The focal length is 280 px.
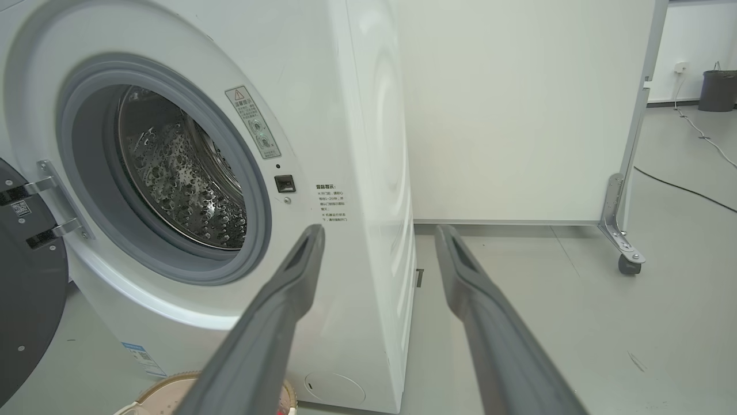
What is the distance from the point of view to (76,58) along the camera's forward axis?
283mm

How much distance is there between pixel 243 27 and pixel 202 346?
0.464m

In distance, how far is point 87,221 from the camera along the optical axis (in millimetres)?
407

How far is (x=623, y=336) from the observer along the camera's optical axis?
0.525 meters

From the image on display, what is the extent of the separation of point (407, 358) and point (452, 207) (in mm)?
462

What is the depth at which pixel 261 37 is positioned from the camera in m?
0.226

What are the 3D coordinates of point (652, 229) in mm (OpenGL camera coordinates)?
(861, -12, -797)

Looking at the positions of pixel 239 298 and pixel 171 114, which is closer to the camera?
pixel 239 298

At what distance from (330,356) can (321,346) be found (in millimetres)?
24

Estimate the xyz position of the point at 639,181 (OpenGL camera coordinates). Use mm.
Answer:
(1081, 172, -1053)

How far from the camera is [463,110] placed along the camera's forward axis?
0.713 metres

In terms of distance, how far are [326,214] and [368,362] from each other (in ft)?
0.778

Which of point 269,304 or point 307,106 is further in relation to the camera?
point 307,106

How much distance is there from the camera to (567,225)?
2.605ft

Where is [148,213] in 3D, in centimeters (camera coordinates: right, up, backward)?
(-36.0, 2.1, -46.4)

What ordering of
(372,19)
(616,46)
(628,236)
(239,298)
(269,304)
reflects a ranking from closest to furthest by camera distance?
1. (269,304)
2. (372,19)
3. (239,298)
4. (616,46)
5. (628,236)

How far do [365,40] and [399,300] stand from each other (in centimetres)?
37.1

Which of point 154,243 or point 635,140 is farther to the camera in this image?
point 635,140

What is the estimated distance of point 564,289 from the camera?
2.162 ft

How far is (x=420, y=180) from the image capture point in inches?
32.55

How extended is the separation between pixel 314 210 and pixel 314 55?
13.7 centimetres

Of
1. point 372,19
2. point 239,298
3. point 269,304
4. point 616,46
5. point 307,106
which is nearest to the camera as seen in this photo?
point 269,304

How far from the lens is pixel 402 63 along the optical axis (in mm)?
694
